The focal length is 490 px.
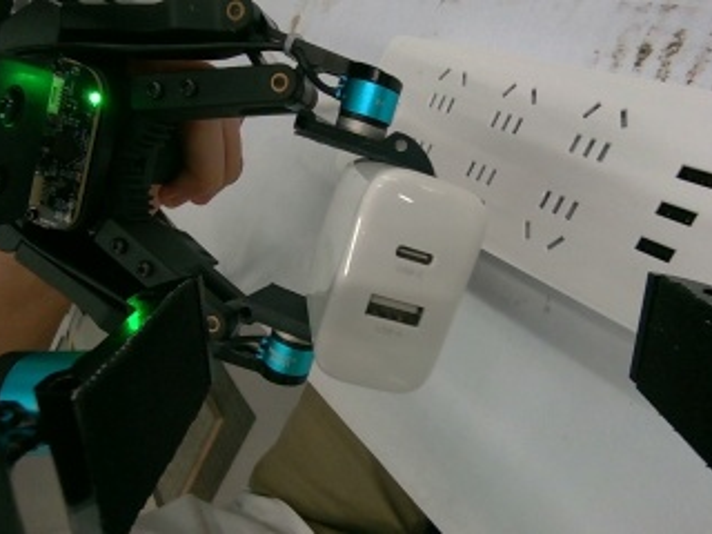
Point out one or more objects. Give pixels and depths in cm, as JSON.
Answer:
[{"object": "power strip", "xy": [621, 143], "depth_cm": 18.0}, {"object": "charger", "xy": [399, 290], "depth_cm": 9.9}]

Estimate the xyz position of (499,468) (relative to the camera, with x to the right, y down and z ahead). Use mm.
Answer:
(66, 93, 220)

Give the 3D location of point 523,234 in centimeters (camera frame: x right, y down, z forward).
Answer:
(7.1, -1.4, 20.2)

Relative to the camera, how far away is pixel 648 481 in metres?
0.179

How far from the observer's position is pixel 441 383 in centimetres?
24.9

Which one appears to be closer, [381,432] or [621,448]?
[621,448]

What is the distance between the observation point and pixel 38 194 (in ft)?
0.459

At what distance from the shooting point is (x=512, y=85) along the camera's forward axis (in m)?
0.218

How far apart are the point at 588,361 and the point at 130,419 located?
187mm

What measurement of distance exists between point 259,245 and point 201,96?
0.853ft

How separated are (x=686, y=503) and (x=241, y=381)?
137.4cm

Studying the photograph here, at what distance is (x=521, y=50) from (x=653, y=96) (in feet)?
0.315

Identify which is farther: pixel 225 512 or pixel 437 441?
pixel 225 512

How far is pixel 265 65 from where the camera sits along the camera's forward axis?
12.9 cm

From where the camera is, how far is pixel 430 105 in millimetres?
251

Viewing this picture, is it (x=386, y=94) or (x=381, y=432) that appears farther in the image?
(x=381, y=432)

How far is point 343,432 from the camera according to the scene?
0.456 meters

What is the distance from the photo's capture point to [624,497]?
0.601 ft
